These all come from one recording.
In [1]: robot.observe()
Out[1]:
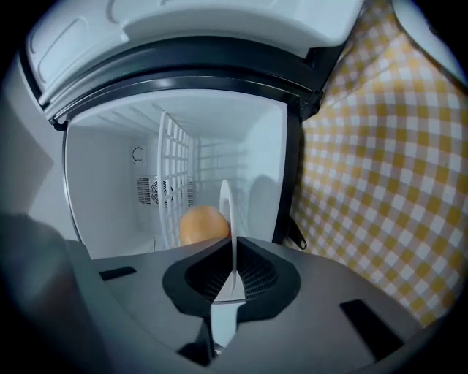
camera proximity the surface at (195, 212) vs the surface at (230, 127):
the surface at (195, 212)
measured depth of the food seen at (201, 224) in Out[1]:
11.5 cm
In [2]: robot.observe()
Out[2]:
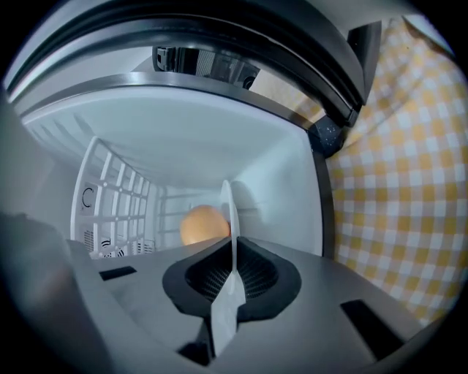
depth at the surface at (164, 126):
6.4 cm
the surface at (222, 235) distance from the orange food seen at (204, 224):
2.2 cm
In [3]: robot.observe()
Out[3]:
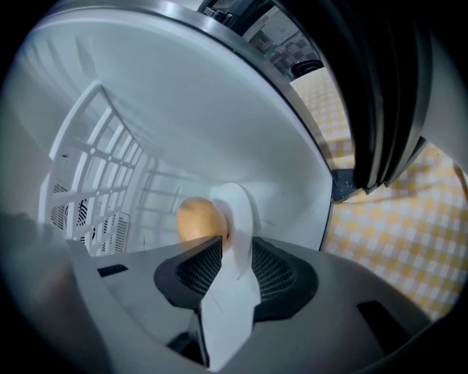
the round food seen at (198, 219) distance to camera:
11.7 cm
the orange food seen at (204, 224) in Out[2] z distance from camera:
11.2 cm
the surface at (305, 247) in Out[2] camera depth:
6.3 cm
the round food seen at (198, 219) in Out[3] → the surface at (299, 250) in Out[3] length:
10.3 cm
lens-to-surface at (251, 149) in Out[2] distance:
9.5 cm
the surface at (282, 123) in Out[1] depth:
13.0 cm
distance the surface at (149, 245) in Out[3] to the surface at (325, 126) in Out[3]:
37.8 cm
